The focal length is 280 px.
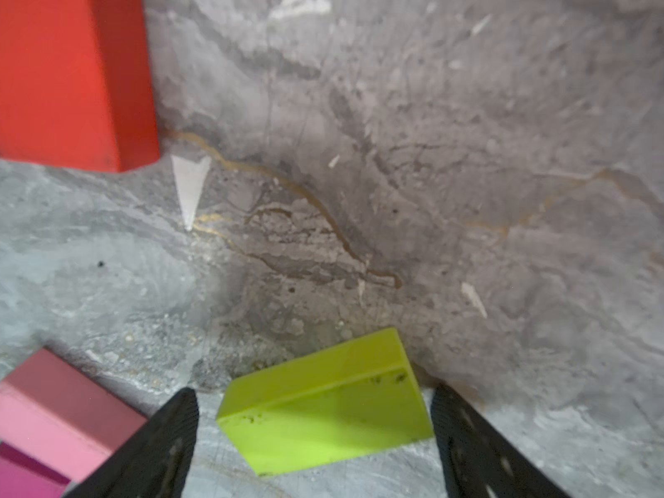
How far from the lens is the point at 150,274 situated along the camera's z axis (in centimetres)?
8.2

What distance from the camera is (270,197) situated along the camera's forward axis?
7.2cm

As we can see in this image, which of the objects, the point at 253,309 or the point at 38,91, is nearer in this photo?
the point at 38,91

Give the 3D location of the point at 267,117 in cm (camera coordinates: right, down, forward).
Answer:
(-1.6, -2.9, 6.4)

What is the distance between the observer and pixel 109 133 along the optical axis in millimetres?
53

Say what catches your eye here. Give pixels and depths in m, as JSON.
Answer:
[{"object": "magenta block", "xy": [16, 476], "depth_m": 0.101}, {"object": "red block", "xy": [51, 81], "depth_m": 0.050}]

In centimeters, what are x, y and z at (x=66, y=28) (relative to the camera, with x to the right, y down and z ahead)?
(-4.7, -3.7, 4.6)

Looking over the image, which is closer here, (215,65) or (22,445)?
(215,65)

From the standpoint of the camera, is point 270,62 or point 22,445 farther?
point 22,445

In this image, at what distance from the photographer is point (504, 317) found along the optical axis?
8.6 centimetres

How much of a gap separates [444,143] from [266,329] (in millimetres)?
71

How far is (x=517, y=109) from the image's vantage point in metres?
0.064

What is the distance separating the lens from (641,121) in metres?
0.065

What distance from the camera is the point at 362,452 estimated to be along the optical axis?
9.0 centimetres

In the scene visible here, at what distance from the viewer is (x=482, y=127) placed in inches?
2.57

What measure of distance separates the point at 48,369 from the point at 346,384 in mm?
102

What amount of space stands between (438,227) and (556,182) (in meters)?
0.028

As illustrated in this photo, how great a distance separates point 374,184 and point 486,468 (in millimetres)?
71
